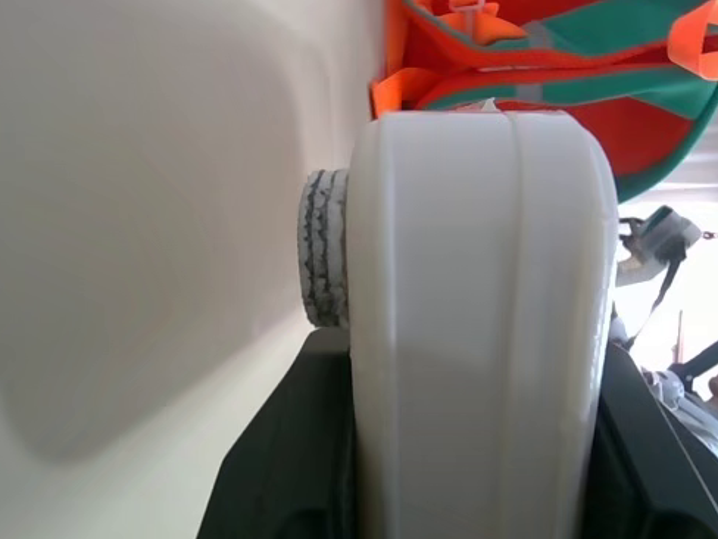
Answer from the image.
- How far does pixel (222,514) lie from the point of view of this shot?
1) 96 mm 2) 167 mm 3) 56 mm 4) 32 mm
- 3
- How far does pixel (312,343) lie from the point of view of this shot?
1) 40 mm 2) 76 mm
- 2
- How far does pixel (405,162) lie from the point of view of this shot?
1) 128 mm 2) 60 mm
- 2
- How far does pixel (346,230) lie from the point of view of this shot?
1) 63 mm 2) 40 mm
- 1
